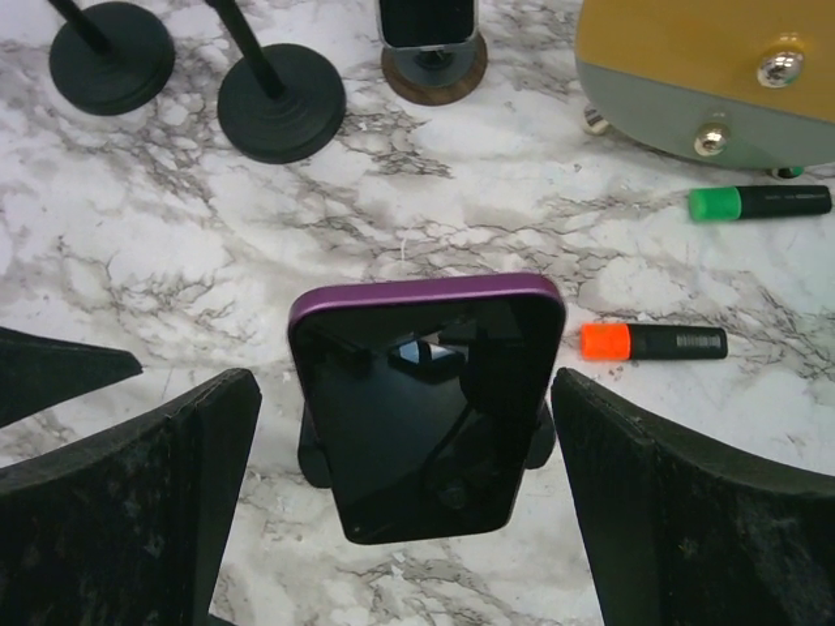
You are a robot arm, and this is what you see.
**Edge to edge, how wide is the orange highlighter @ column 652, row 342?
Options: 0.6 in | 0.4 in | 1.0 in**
1.0 in

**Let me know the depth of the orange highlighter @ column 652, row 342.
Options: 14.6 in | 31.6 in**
14.6 in

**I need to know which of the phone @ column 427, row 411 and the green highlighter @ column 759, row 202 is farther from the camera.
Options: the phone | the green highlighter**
the green highlighter

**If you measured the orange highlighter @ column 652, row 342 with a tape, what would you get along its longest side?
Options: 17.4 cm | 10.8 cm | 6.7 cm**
10.8 cm

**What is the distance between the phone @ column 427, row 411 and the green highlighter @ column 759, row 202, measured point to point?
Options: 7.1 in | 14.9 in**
14.9 in

